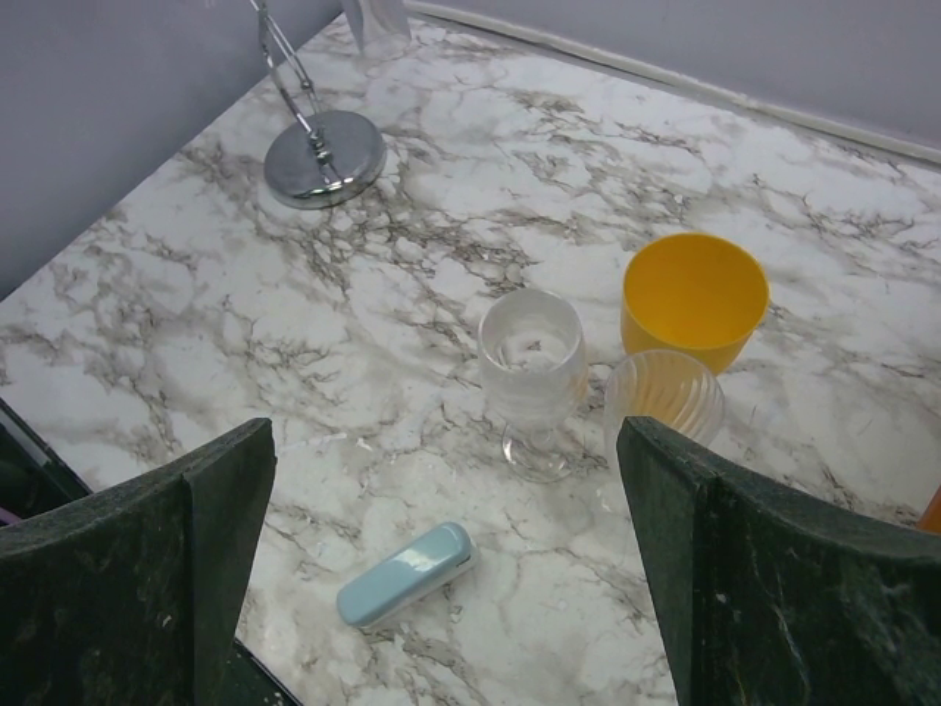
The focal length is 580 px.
If the gripper needs to retreat from the yellow cup, does it go left or right from the camera's viewpoint?
left
Turned upside down, would this picture show the yellow cup on the gripper's right?
no
